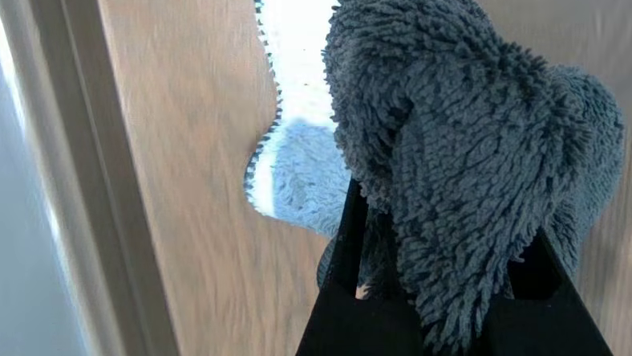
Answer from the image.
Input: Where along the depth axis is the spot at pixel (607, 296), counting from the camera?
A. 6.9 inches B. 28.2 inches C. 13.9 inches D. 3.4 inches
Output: C. 13.9 inches
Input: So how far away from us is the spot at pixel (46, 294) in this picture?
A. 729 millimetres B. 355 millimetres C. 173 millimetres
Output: B. 355 millimetres
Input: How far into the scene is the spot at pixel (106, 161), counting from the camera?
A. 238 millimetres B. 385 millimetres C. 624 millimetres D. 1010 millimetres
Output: B. 385 millimetres
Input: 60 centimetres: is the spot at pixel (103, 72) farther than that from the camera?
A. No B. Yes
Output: A. No
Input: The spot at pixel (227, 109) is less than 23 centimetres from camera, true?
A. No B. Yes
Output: A. No
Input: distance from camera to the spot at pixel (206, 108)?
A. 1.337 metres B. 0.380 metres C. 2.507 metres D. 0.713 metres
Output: B. 0.380 metres
